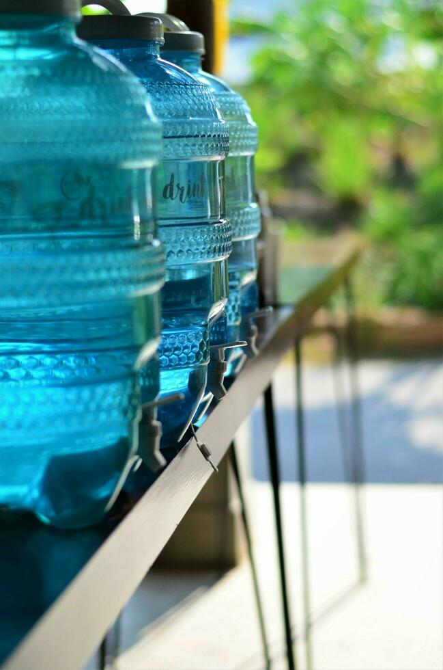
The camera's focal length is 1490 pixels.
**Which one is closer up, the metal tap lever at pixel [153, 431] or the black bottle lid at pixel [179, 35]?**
Going with the metal tap lever.

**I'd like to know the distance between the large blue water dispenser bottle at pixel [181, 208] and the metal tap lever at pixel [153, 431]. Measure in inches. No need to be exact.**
Best guess: 10 inches.

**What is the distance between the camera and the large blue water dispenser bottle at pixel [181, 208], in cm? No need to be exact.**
Its depth is about 140 centimetres.

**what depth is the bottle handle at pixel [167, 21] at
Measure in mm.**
1557 millimetres.

